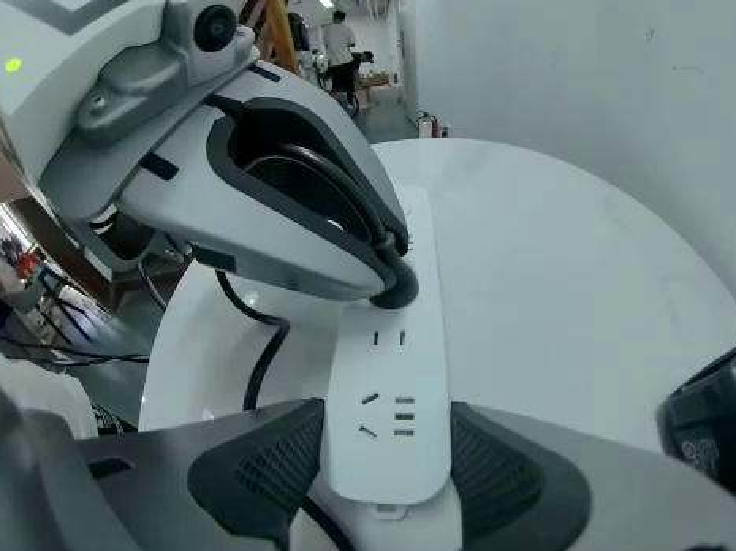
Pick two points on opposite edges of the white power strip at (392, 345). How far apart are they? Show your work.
True size ≈ 4.8 cm
Edges: (336, 345), (445, 345)
Apparent size = 445 − 336 = 109 px
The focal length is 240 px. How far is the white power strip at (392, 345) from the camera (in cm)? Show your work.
Depth = focal length × true size / apparent size = 240 × 4.8 / 109 = 10.6 cm
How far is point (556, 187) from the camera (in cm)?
23.5
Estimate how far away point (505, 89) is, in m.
0.558
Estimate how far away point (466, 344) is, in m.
0.142
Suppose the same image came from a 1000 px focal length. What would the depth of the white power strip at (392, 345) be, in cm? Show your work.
Depth = focal length × true size / apparent size = 1000 × 4.8 / 109 = 44.0 cm
